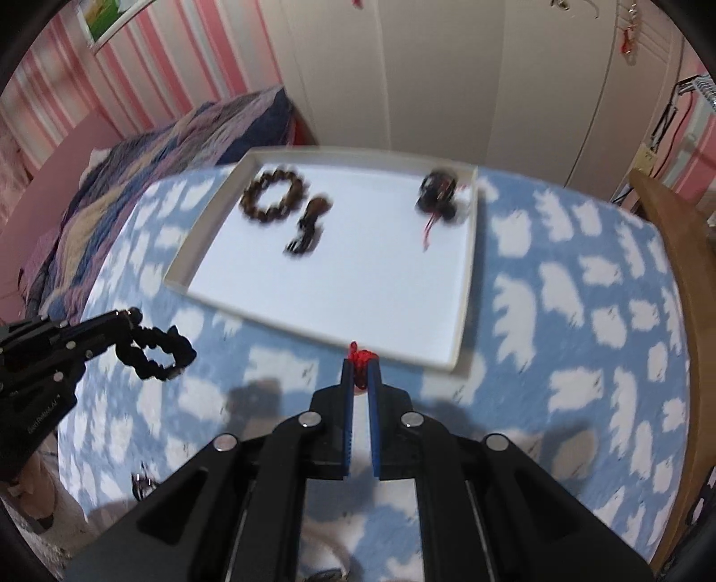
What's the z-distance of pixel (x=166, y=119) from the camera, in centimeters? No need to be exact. Roughly 150 cm.
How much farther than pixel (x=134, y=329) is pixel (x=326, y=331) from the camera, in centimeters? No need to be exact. Roughly 12 cm.
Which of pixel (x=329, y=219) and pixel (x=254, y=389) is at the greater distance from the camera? Pixel (x=329, y=219).
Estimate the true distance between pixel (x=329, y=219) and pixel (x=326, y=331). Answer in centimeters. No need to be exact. Roughly 14 cm.
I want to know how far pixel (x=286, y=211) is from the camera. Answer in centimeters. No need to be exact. Roughly 33 cm.
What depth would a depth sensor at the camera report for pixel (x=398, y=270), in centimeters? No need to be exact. Roughly 28 cm.
